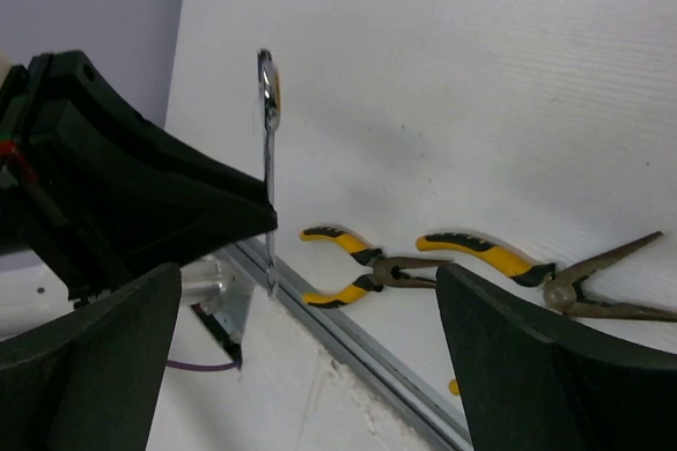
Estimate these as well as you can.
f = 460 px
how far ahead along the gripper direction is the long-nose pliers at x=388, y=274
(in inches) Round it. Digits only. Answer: 4
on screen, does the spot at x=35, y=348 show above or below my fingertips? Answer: below
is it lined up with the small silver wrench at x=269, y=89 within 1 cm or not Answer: no
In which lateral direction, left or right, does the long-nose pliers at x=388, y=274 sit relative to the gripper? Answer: right
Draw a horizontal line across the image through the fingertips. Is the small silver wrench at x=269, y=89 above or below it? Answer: above
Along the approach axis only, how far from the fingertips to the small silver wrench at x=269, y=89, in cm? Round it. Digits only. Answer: 8
